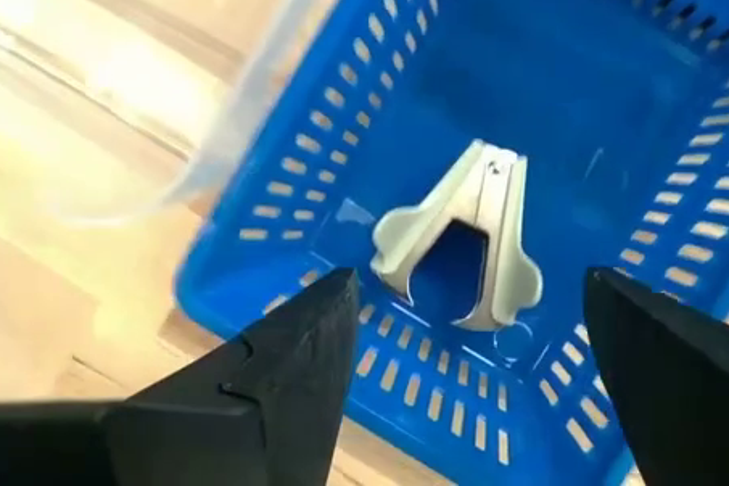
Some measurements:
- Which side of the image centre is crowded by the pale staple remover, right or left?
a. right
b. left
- a. right
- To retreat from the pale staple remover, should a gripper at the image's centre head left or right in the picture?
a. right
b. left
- b. left
